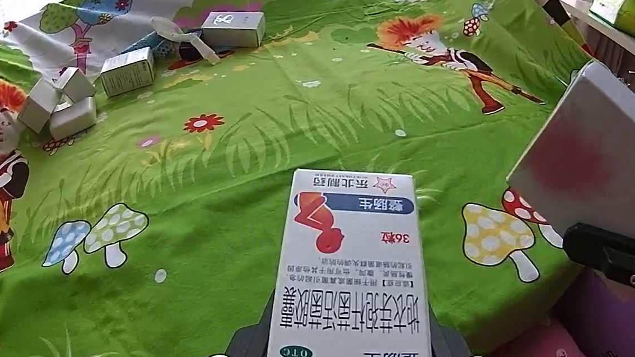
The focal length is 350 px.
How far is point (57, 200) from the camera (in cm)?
23.9
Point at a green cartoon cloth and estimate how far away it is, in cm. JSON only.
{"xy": [240, 156], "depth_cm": 28.1}
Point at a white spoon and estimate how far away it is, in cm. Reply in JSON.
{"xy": [177, 35], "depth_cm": 39.9}
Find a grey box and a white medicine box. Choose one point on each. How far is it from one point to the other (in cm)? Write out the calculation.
Grey box: pixel (615, 162), depth ≈ 9.9 cm
White medicine box: pixel (349, 269), depth ≈ 9.2 cm
Gap across the image ≈ 10.5 cm
Depth gap = 9.9 - 9.2 = 0.7 cm
Straight-line distance = sqrt(gap across the image^2 + depth gap^2) = sqrt(10.5^2 + 0.7^2) = 10.5 cm
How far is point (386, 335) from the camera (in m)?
0.081
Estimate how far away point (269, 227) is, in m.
0.234
